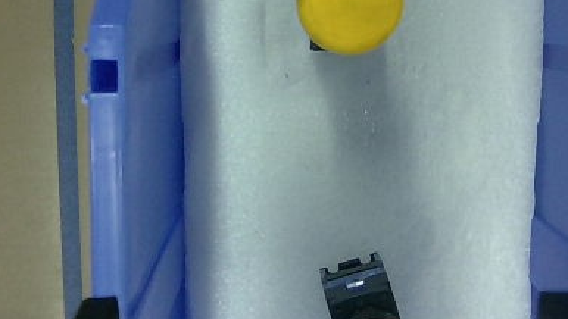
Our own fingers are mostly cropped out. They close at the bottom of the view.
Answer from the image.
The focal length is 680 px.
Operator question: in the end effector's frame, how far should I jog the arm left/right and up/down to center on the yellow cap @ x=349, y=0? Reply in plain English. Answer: The sideways and vertical offset from the gripper's axis to the yellow cap @ x=349, y=0 is 1.5 cm to the right and 7.2 cm up.
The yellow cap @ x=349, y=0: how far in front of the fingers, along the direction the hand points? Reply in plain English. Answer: The approach-axis offset between the TCP and the yellow cap @ x=349, y=0 is 8.9 cm.
